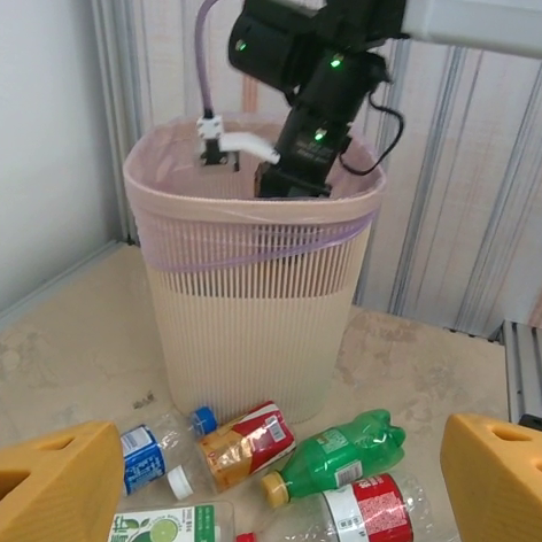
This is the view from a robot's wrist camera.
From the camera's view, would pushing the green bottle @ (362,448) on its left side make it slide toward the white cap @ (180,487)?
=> no
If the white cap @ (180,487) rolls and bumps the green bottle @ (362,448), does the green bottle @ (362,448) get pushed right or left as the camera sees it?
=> right
